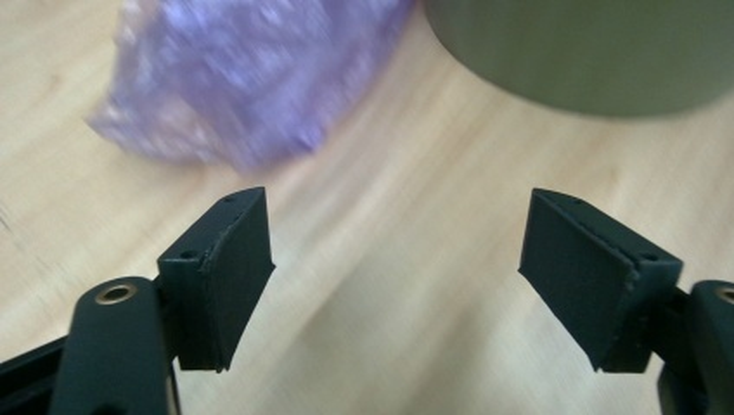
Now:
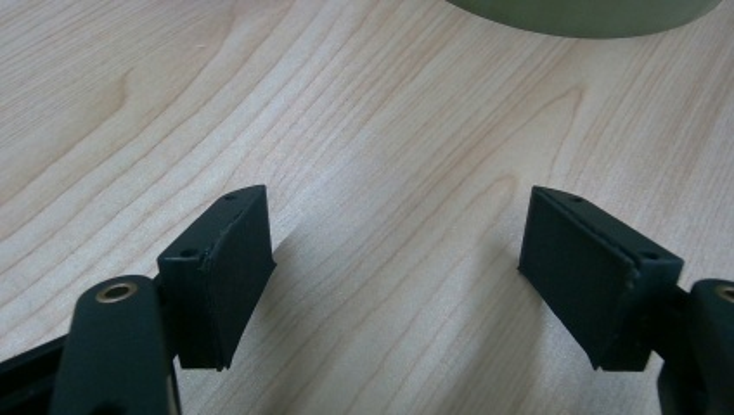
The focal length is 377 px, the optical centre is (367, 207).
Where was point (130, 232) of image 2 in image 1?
hidden
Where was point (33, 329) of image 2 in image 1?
hidden
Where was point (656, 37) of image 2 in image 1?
[685, 120]
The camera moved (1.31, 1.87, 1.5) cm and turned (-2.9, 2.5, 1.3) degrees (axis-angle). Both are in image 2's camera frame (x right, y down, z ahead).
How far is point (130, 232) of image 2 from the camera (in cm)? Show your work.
Match in image 1: hidden, so can't triangulate
Depth by eye ~ 10.9 cm
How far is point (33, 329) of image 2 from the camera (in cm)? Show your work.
Match in image 1: hidden, so can't triangulate
Depth by eye ~ 9.6 cm
